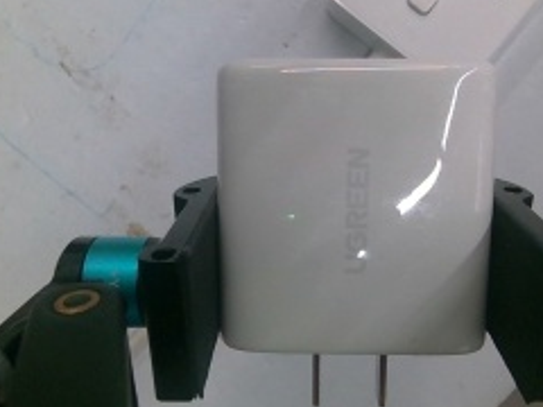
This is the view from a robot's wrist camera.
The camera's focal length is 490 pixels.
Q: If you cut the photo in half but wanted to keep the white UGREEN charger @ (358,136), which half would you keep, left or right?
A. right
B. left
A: A.
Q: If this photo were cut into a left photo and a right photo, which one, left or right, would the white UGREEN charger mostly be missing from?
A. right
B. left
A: B.
